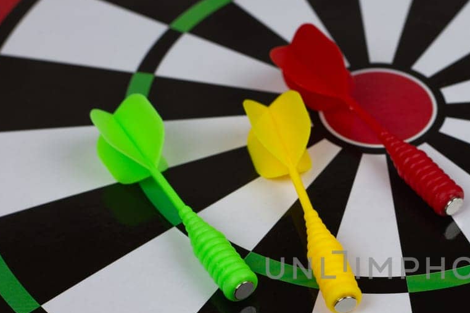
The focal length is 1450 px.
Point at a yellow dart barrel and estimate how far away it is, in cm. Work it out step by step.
Pixel: (330, 266)
Edge pixels: (309, 209), (348, 312)
Apparent size = sqrt((348 - 309)^2 + (312 - 209)^2) = 110 px
Real size ≈ 3.8 cm
Depth = focal length * real size / apparent size = 1450 * 3.8 / 110 = 50.1 cm
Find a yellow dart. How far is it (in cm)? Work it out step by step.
Pixel: (292, 160)
Edge pixels: (268, 107), (347, 312)
Apparent size = sqrt((347 - 268)^2 + (312 - 107)^2) = 220 px
Real size ≈ 8.1 cm
Depth = focal length * real size / apparent size = 1450 * 8.1 / 220 = 53.4 cm
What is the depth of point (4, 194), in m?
0.542
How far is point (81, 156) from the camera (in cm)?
55.7
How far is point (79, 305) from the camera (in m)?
0.508
